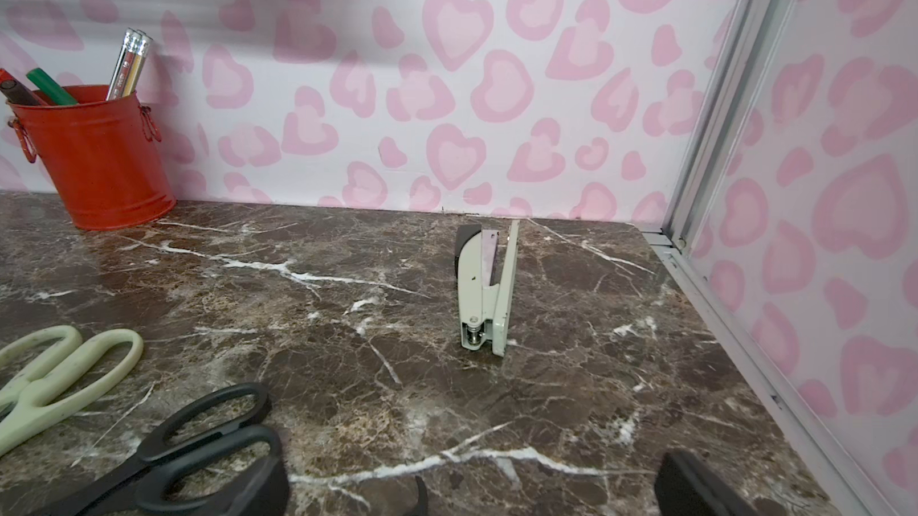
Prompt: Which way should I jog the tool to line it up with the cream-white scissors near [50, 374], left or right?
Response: Left.

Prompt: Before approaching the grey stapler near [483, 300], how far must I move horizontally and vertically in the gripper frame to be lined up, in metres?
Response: 0.012 m right / 0.069 m down.

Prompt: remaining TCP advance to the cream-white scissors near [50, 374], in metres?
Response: Approximately 0.118 m.

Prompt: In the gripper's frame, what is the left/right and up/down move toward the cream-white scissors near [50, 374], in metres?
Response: 0.259 m left / 0.078 m down.

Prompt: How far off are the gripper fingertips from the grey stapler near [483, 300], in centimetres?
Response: Approximately 19.9 cm.

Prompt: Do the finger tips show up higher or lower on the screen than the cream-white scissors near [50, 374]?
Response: Lower.

